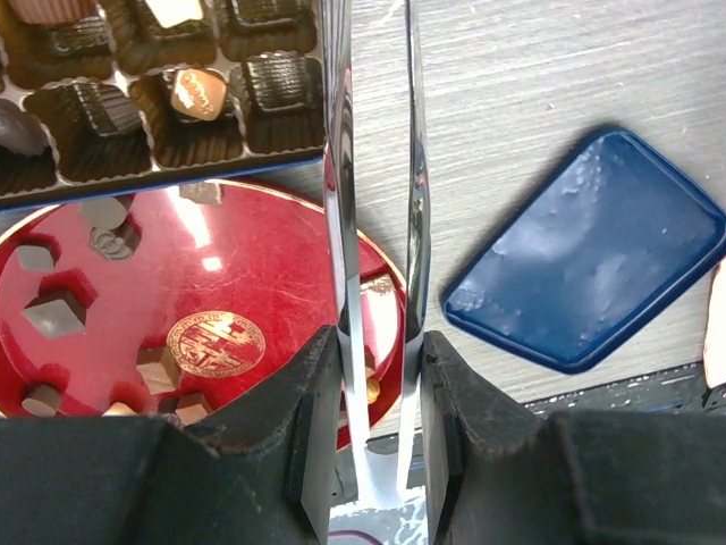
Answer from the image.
- range the spot at column 123, row 475 to the spot at column 566, row 236 (inches): 14.5
- estimated depth of the spot at column 566, row 236 (inches): 14.1
- sensor-to-spot at column 216, row 343 distance (inches): 14.7
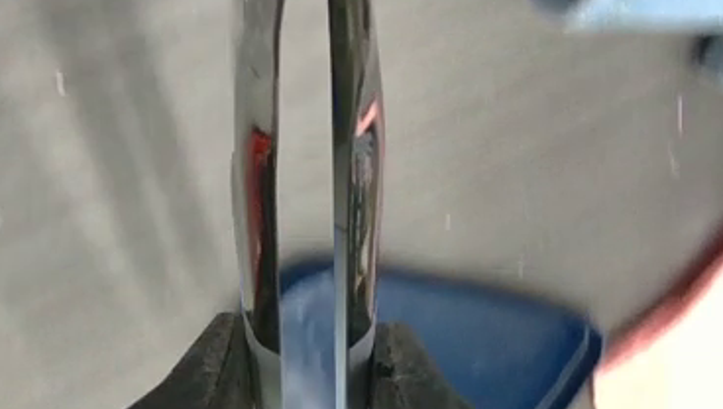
- range the spot at column 203, row 299 to the spot at column 230, row 337 (inches): 5.7
- estimated depth of the spot at column 529, row 358 (inches): 14.7
- sensor-to-spot at column 105, row 197 distance (inches): 9.1
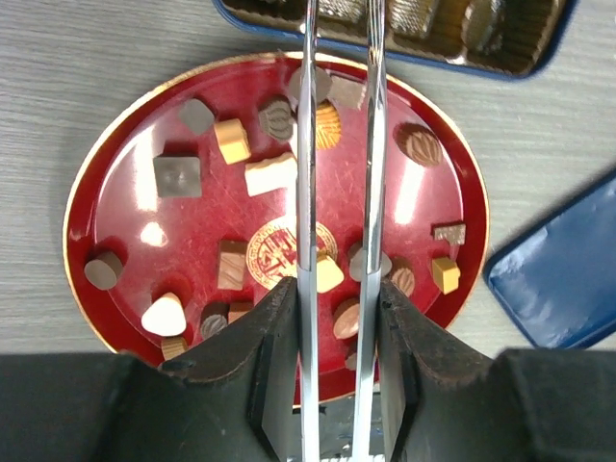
- range the spot at column 192, row 198 to the spot at column 551, row 147 (inches): 10.8
- estimated depth of the spot at column 68, row 172 (inches): 11.0
- sensor-to-spot at column 192, row 198 distance (inches): 11.6
